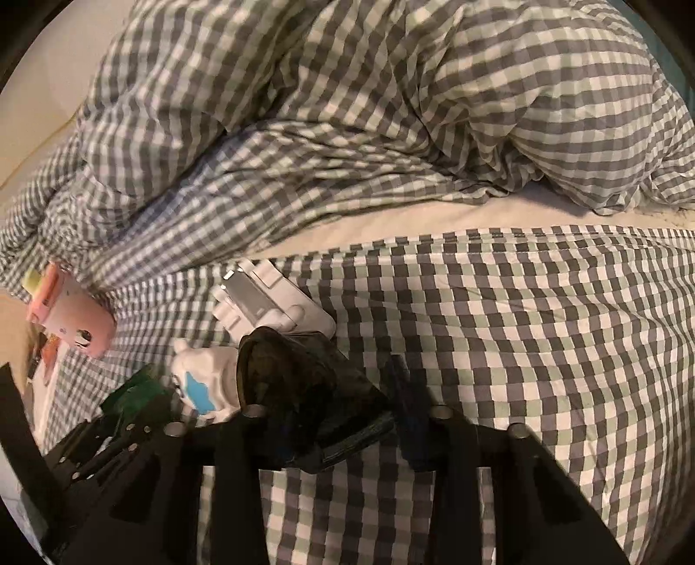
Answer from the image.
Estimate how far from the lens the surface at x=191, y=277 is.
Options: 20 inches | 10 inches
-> 10 inches
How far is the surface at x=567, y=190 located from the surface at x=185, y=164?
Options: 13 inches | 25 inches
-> 13 inches
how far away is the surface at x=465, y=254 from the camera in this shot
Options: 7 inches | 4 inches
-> 7 inches
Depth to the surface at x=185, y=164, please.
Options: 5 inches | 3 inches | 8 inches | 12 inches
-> 8 inches
